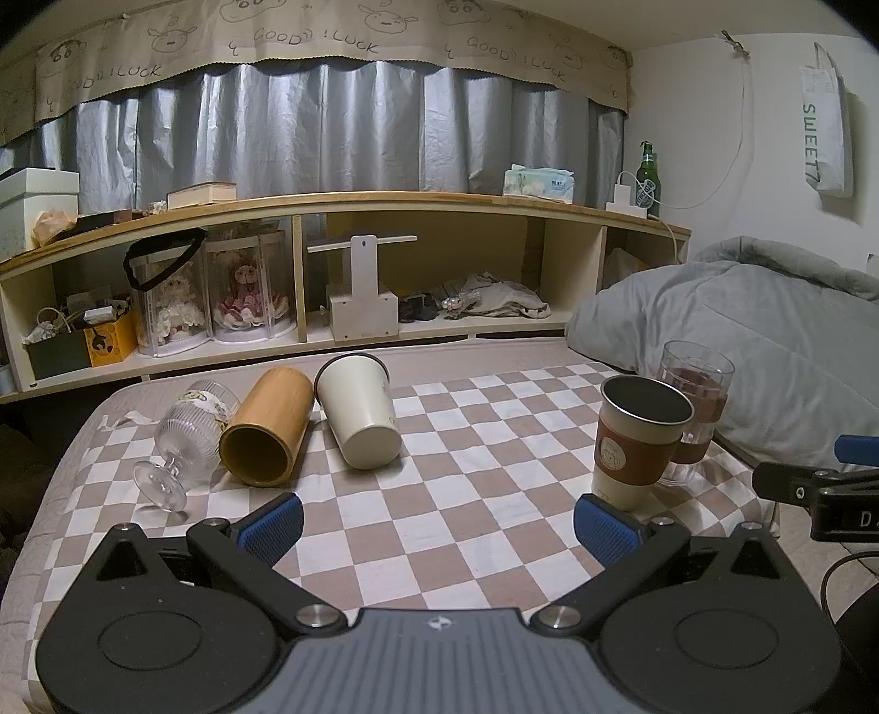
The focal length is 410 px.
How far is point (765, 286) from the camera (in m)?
0.594
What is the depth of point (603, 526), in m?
0.122
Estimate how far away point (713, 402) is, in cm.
31.9
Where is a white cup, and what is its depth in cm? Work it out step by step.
Pixel: (352, 385)
Edges: (327, 417), (392, 404)
Size in the image = sqrt((392 - 327)^2 + (417 - 404)^2) = 66 px
Physical size: about 6.6 cm
Distance from the camera = focal length * physical size / size in the image = 410 * 6.6 / 66 = 41.0 cm
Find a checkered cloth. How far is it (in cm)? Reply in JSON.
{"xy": [468, 522], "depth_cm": 33.0}
